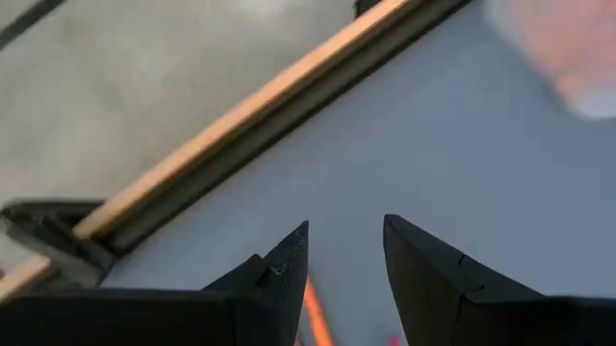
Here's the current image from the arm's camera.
What is the Euclidean distance between the point at (241, 147) and the orange crayon @ (315, 312) (cm)? Number only.
Answer: 11.3
What is the Euclidean distance between the point at (487, 94) and the point at (490, 63) (cm)? Number only.
Answer: 2.2
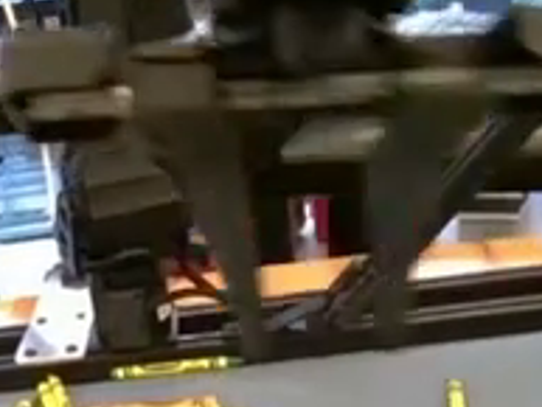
What is the Euclidean distance between the point at (265, 65) and the point at (54, 85) (cm)? Number only.
Answer: 6.2
What is the Euclidean distance between the point at (80, 37) and the point at (60, 127) (cm)? Number only.
Answer: 3.2
